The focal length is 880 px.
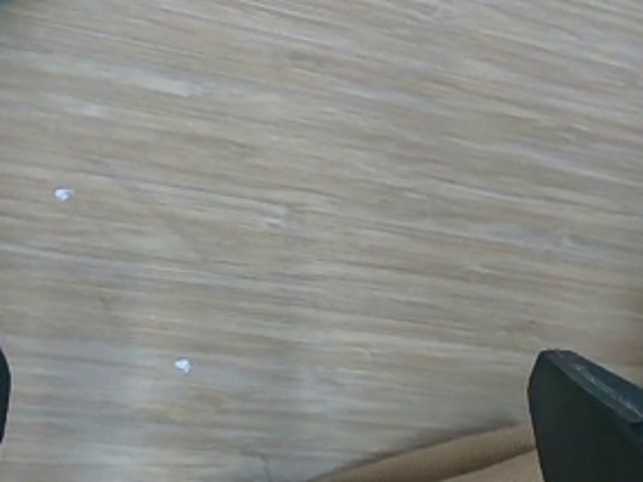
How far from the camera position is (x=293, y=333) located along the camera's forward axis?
265 mm

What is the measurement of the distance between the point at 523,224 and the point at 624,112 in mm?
65

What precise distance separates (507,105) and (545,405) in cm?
18.3

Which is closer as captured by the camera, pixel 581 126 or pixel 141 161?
pixel 141 161

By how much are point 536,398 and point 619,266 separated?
0.174 metres

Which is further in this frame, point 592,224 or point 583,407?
point 592,224

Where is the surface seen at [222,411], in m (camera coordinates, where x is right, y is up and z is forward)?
(-0.029, -0.049, 0.252)

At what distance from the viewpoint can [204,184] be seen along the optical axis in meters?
0.264

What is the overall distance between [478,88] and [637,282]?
89mm

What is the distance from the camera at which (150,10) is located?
270 mm

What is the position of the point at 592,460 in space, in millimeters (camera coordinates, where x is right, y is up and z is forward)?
(39, -31, 125)

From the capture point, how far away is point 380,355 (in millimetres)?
273

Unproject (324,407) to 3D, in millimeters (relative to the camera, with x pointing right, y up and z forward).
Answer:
(1, -50, 263)

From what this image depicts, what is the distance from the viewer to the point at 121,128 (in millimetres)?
259

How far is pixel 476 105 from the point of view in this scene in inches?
12.04

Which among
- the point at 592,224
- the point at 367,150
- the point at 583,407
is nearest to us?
the point at 583,407

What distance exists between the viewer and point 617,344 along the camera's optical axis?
1.005 ft

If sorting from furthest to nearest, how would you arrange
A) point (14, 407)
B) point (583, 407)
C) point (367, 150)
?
1. point (367, 150)
2. point (14, 407)
3. point (583, 407)

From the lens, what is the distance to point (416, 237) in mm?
287

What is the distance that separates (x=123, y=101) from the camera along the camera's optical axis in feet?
0.855

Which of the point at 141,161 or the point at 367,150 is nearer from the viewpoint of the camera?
the point at 141,161

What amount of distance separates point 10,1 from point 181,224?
0.082 meters

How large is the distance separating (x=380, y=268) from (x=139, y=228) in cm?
7.7
